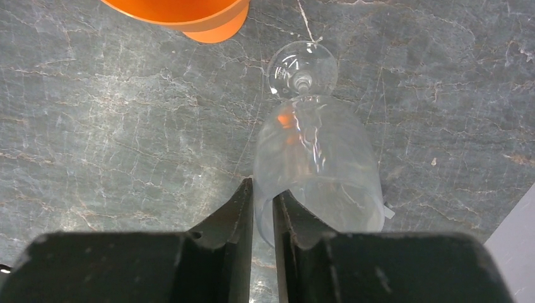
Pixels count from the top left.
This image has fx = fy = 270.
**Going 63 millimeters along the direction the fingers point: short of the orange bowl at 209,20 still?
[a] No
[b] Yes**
[a] No

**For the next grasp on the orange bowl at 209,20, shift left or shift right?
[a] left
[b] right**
[a] left

